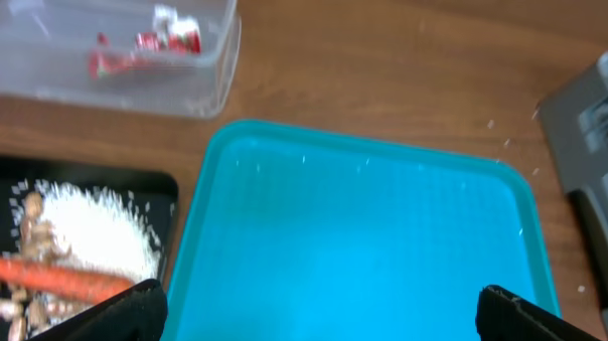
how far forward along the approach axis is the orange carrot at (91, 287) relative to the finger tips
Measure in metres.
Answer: I'd say 0.140 m.
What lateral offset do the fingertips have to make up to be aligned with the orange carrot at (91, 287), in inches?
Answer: 7.9 in left, more or less.
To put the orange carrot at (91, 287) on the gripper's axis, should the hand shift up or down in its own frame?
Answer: You'd move down.
